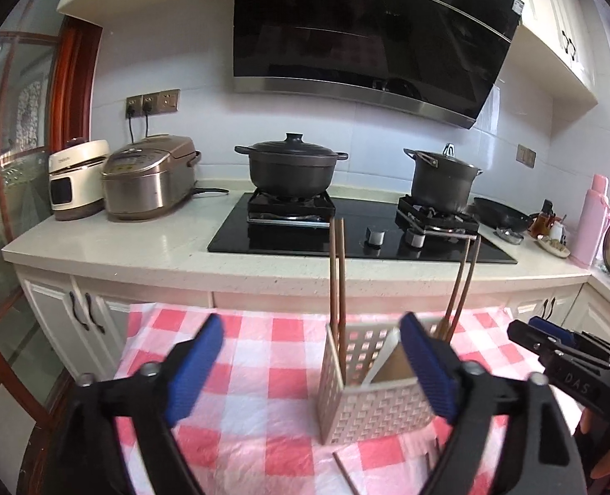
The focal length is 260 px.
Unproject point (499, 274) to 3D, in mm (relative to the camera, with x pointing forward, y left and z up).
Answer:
(479, -461, -63)

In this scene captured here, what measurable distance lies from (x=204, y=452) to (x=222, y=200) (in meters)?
0.715

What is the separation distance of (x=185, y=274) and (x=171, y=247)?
0.353ft

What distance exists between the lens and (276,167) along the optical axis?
571mm

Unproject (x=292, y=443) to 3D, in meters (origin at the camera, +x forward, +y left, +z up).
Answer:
(0.244, 0.017, -0.236)

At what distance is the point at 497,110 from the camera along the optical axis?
82.2cm

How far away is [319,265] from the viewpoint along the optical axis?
46.2cm

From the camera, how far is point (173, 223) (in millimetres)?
593

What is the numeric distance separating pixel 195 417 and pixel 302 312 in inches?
10.80

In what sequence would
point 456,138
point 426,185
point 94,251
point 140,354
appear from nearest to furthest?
point 140,354, point 94,251, point 426,185, point 456,138

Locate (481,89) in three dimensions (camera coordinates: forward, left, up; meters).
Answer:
(0.634, -0.637, 0.578)

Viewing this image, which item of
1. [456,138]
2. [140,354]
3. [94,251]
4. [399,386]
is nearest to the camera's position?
[399,386]

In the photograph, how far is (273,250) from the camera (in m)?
0.495

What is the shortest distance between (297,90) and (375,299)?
685mm

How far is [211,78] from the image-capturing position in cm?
75.3

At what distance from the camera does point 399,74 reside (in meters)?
0.657

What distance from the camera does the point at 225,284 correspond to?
1.380ft

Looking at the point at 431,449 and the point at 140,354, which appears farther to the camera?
the point at 140,354

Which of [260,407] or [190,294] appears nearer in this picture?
[260,407]

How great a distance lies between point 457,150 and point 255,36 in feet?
2.974

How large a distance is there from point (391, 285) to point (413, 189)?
1.332 ft

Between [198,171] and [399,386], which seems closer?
[399,386]

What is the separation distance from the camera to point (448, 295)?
0.465 metres
